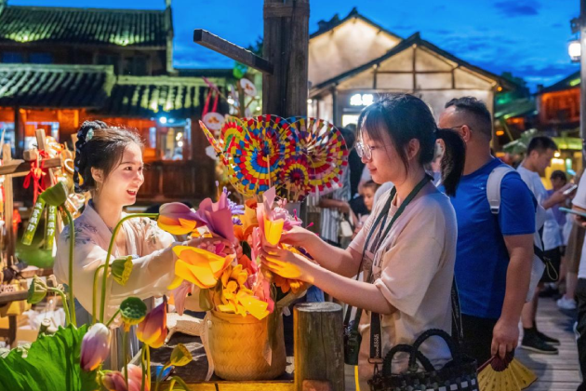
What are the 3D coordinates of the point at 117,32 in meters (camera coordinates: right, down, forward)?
(-5.90, -5.50, 19.94)

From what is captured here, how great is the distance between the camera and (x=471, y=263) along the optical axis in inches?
113

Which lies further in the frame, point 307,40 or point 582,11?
point 582,11

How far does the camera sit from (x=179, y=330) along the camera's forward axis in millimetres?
2489

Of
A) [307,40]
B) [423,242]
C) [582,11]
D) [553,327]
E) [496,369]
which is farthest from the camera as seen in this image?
[582,11]

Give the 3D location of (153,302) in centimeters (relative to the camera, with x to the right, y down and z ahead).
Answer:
(-57, 44, 245)

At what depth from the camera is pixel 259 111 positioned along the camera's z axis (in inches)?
457

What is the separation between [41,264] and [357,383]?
13.0 meters

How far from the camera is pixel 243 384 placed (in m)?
1.83

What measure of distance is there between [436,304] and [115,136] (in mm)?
1392

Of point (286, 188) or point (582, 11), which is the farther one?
point (582, 11)

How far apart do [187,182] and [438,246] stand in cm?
1633

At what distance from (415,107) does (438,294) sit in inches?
24.6

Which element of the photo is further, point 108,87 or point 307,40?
point 108,87

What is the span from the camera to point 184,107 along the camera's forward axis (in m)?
17.1

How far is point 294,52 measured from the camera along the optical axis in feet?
11.8

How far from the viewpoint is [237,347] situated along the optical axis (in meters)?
1.81

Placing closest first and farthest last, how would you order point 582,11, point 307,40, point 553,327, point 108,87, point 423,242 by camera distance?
point 423,242
point 307,40
point 553,327
point 582,11
point 108,87

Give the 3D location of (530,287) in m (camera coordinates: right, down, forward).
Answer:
(1.13, 0.43, 2.85)

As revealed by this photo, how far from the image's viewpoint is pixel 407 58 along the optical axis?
17513 mm

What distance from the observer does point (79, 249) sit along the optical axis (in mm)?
2012

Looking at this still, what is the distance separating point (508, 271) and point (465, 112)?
0.79 m

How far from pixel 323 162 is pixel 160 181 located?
15.3 m
